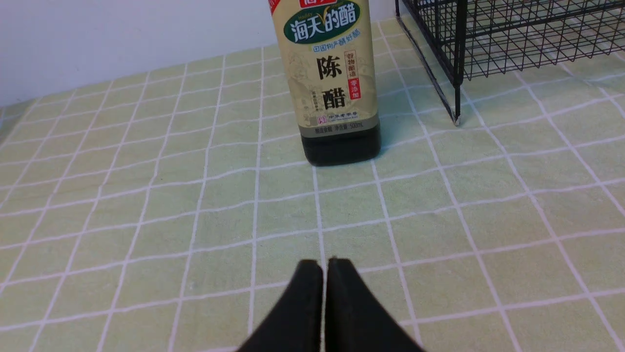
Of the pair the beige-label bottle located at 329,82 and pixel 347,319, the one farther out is the beige-label bottle located at 329,82.
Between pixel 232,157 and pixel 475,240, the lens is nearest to pixel 475,240.
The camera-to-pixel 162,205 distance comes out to 37 centimeters.
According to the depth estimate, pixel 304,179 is 36 centimeters from the camera.
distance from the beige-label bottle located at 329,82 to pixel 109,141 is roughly 26 centimeters
